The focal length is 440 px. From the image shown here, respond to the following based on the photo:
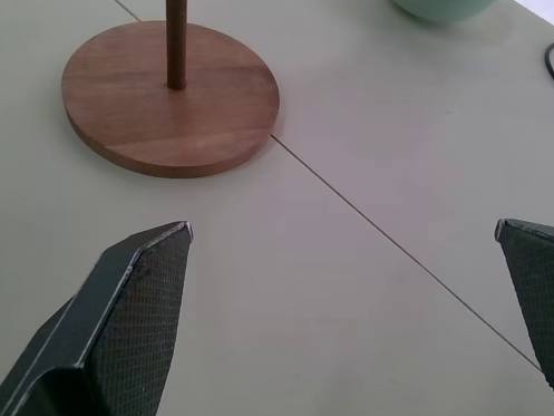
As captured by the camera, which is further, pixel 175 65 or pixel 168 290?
pixel 175 65

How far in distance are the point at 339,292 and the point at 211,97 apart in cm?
15.8

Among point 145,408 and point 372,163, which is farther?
point 372,163

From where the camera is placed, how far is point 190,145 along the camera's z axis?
27.6 cm

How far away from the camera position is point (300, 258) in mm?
257

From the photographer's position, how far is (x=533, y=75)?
45.8 centimetres

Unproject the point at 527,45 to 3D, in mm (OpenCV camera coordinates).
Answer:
(284, -184, 493)

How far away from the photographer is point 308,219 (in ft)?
0.904

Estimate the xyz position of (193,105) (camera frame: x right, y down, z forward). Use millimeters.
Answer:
(-56, -69, 297)

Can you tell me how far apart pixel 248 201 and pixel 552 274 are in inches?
8.08

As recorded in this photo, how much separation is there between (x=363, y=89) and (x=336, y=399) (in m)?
0.250

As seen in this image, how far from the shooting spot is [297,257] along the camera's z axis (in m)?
0.257

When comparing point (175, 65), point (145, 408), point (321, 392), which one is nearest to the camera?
point (145, 408)

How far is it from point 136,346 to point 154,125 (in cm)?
22.8

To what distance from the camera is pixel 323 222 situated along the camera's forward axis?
0.277 m

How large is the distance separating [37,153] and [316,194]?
6.70 inches

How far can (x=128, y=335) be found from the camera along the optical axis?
0.219 ft

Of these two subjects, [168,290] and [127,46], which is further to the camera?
[127,46]

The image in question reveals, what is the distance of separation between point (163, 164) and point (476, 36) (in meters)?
0.388

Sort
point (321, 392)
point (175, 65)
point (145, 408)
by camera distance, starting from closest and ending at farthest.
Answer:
point (145, 408), point (321, 392), point (175, 65)

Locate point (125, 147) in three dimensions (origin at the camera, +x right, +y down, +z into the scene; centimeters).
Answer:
(-9.0, -3.6, 26.2)

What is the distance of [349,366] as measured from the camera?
0.223m

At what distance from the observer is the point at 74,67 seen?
0.955ft
